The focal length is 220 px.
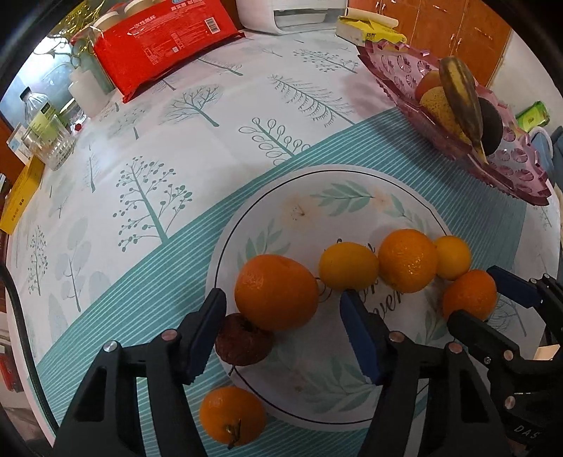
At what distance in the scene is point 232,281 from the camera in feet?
0.466

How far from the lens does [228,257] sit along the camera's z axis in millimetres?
148

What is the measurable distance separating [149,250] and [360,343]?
0.533 ft

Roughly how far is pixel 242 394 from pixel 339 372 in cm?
6.2

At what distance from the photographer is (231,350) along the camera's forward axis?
100 millimetres

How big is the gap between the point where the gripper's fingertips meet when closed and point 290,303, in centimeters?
3.2

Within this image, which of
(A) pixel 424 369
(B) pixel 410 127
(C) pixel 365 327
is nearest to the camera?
(A) pixel 424 369

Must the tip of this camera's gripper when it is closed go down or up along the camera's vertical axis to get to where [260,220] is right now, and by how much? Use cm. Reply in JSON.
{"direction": "up", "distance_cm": 4.7}

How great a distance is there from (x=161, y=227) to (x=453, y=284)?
224mm

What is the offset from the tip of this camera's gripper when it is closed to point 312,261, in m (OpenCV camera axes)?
(0.022, -0.019, 0.014)

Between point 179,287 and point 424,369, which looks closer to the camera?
point 424,369

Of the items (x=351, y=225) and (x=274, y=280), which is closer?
(x=274, y=280)

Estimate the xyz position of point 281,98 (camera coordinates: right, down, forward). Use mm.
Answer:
(2, -161, 213)

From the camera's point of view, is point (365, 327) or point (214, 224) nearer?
point (365, 327)

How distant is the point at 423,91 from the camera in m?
0.161

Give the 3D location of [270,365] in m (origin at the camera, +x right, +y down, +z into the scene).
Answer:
(-0.006, 0.081, 0.120)

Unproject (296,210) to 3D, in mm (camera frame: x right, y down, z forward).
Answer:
(12, -21, 159)

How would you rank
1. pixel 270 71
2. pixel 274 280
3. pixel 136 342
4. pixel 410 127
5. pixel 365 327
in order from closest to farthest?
pixel 365 327
pixel 274 280
pixel 136 342
pixel 410 127
pixel 270 71

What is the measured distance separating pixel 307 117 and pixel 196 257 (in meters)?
0.171

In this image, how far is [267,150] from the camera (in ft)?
0.596

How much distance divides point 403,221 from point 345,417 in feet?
0.497

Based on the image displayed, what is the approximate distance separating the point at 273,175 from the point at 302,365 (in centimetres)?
14.3

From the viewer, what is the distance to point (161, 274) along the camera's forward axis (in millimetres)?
146

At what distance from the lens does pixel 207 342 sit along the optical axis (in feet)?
0.277

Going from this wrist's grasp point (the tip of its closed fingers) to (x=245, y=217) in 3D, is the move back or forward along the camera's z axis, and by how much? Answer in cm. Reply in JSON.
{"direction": "forward", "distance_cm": 2.8}

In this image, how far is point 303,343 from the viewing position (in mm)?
125

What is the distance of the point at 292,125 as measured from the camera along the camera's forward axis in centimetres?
19.3
